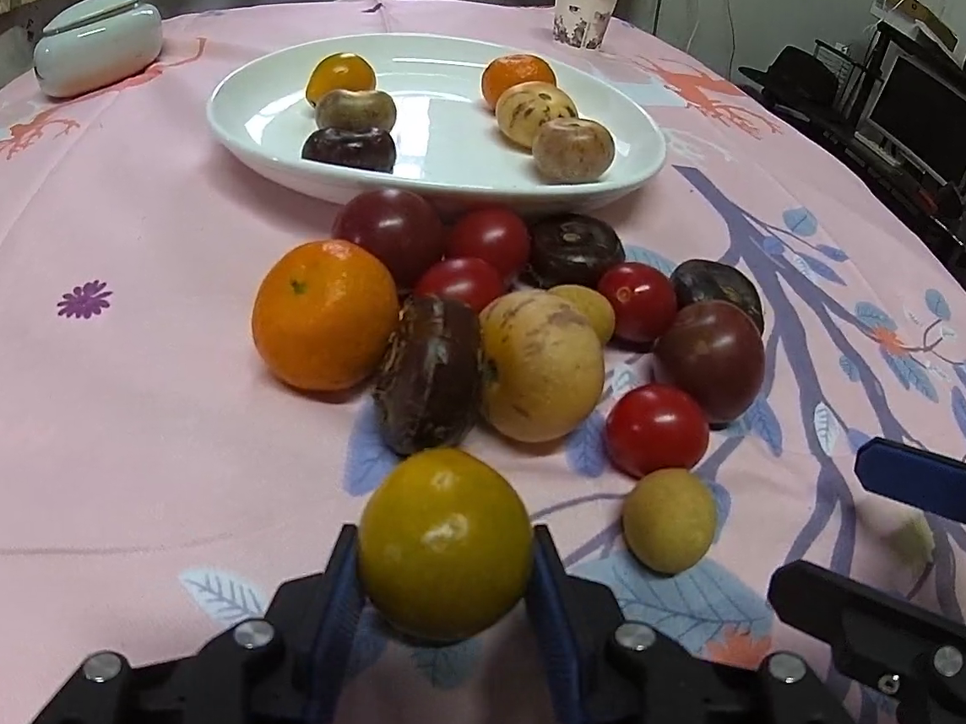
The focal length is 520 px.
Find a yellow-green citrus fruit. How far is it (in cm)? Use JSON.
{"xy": [445, 545], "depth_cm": 9.3}
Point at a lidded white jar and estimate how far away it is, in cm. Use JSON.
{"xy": [99, 43], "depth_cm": 30.3}
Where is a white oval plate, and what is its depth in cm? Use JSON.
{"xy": [443, 60], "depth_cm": 32.3}
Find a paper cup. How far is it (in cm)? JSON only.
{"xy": [584, 13], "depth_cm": 41.5}
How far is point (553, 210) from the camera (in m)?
0.197
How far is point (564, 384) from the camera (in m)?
0.129
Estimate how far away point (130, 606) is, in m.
0.106
